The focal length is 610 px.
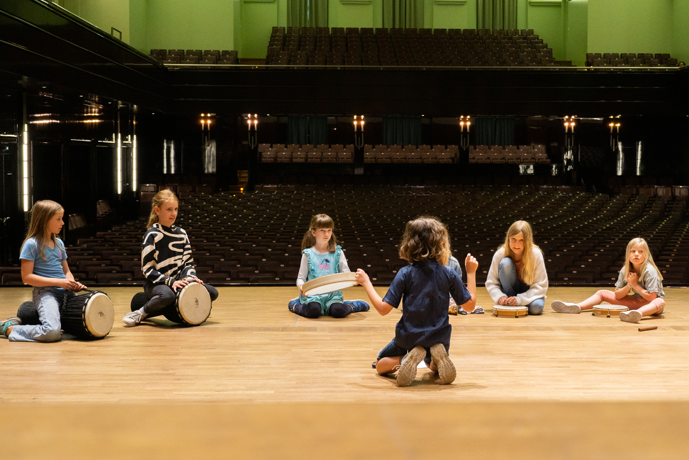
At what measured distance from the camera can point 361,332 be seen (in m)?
5.16

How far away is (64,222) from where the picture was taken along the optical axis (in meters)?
12.4

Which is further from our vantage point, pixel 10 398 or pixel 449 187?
pixel 449 187

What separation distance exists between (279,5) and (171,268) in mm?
21090

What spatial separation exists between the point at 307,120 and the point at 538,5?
10982 millimetres

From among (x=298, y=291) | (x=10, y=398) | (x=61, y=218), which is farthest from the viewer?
(x=298, y=291)

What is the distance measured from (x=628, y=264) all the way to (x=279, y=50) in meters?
17.2

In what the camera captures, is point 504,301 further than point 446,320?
Yes

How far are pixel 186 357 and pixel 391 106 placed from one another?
14.6 metres

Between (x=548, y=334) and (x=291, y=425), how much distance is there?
4557 mm

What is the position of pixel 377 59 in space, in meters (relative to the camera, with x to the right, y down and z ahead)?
(1.11, -5.67, 20.12)

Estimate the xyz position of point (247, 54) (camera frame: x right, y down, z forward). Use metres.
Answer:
(-3.85, -6.93, 23.92)

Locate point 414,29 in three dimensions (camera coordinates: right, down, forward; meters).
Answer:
(2.60, -7.45, 22.55)

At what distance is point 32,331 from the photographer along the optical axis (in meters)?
4.62

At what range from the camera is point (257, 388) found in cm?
353

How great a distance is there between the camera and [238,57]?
21.7m

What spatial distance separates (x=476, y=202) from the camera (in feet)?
52.5

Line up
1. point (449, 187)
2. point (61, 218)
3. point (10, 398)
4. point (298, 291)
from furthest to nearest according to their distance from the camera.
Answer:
1. point (449, 187)
2. point (298, 291)
3. point (61, 218)
4. point (10, 398)

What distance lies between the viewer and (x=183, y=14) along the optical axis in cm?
2132

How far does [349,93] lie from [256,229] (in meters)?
7.72

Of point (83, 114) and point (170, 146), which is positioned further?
point (170, 146)

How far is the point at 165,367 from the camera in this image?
3.98 meters

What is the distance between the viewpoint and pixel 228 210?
14.3m
